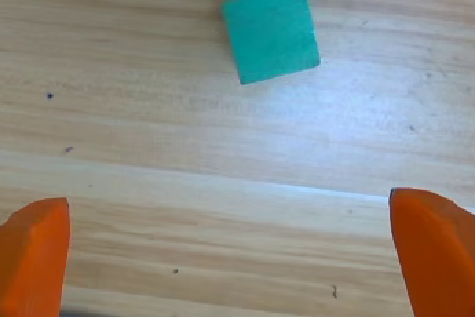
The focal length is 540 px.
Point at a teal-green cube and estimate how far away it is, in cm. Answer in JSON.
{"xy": [270, 26], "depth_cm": 25.8}
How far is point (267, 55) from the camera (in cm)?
26.3
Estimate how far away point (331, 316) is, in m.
0.363
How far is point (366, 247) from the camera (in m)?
0.343
